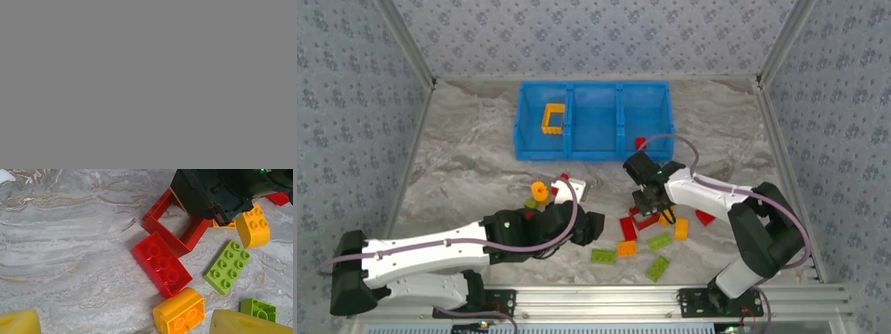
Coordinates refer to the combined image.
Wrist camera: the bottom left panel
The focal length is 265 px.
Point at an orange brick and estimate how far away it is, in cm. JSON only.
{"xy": [178, 314], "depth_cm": 24.8}
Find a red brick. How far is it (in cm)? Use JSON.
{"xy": [161, 263], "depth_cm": 27.8}
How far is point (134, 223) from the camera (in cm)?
30.7
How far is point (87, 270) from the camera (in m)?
0.274
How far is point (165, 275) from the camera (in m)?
0.274
